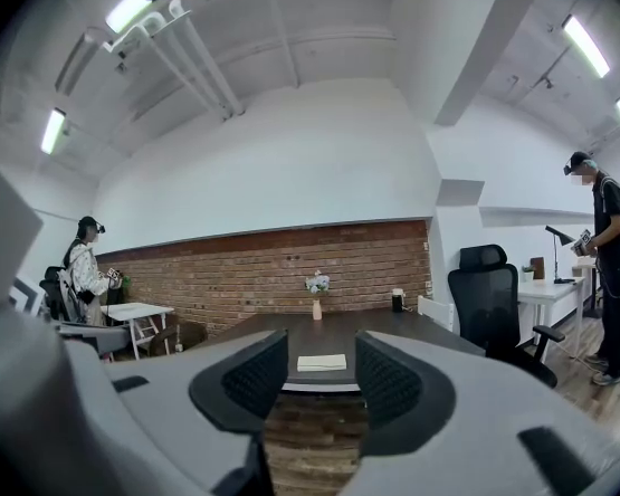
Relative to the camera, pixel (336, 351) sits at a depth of 24 in.
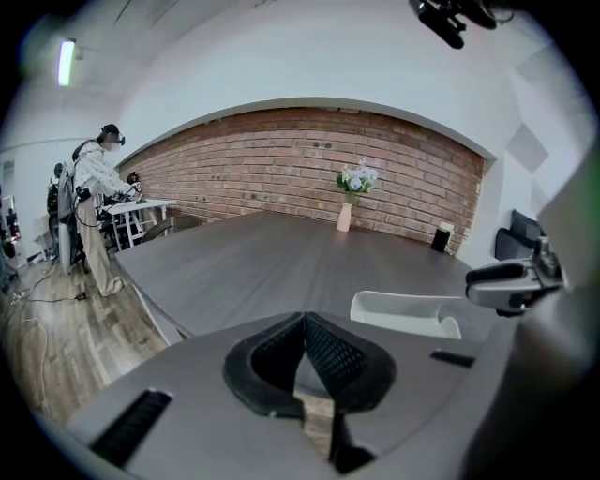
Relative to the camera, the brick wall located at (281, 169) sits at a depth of 33 in.
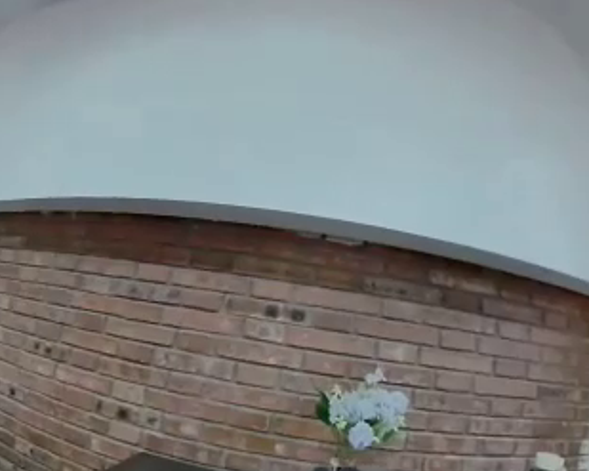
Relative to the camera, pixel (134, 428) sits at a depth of 25 in.
